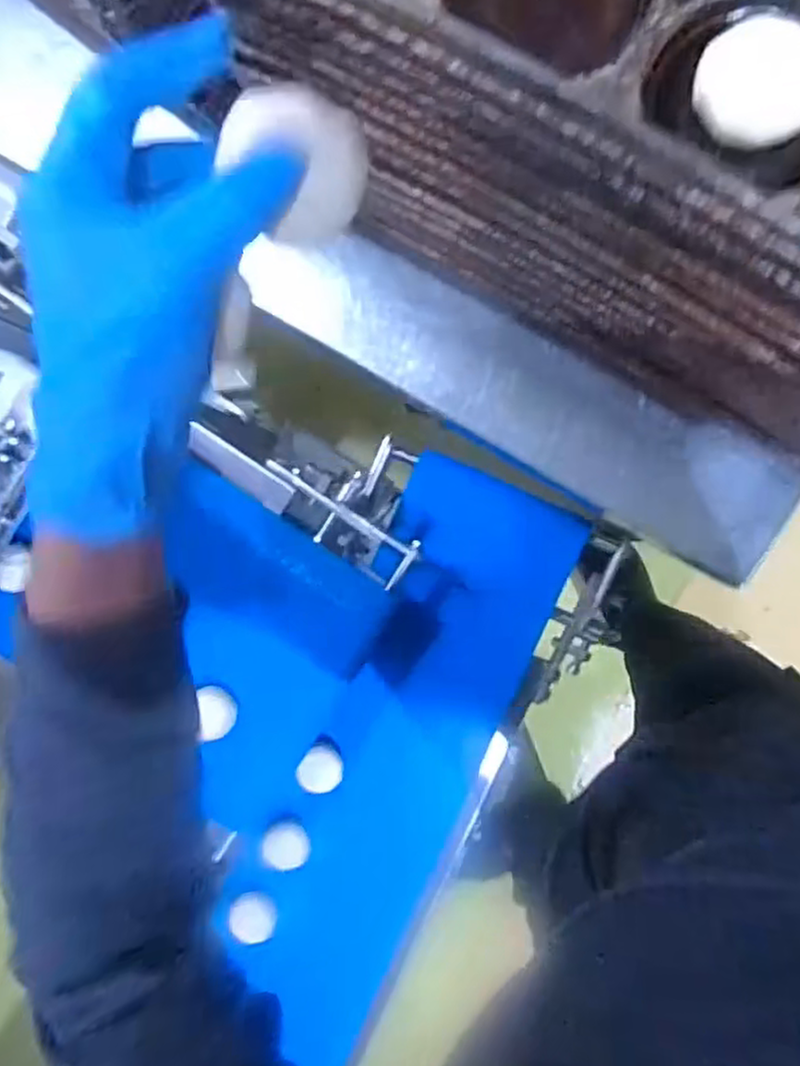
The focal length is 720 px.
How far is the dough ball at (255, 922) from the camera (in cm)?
79.3
